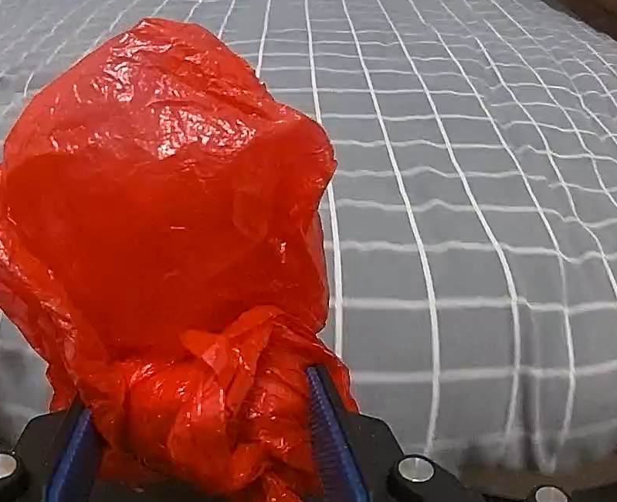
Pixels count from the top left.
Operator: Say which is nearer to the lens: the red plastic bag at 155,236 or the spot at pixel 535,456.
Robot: The red plastic bag at 155,236
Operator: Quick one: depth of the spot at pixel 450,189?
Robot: Approximately 0.311 metres
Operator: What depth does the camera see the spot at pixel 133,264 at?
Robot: Approximately 0.096 metres
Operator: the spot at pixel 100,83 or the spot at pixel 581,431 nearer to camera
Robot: The spot at pixel 100,83
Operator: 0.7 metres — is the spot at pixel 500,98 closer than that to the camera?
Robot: Yes
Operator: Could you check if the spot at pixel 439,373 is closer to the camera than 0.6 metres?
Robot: Yes
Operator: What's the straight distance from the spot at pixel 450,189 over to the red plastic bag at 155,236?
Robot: Approximately 0.254 metres
